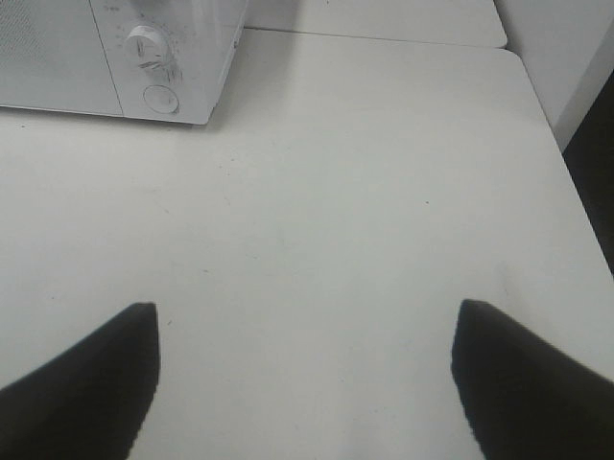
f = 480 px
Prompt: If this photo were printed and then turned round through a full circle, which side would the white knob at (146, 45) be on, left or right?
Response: Left

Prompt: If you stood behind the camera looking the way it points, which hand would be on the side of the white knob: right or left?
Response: Left

